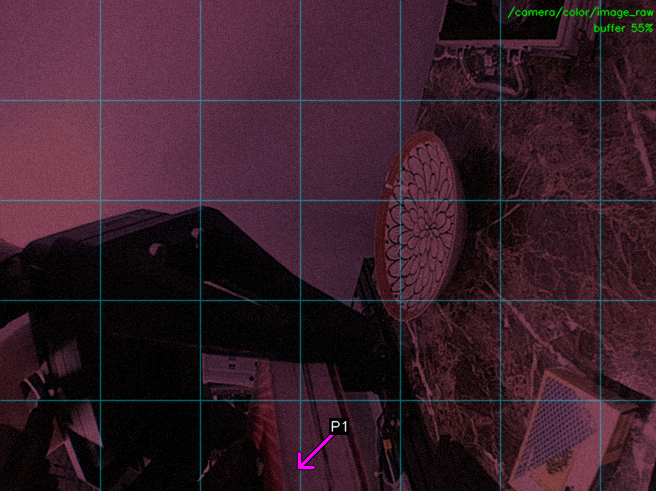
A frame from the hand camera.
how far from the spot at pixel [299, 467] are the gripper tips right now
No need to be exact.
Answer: About 4 centimetres
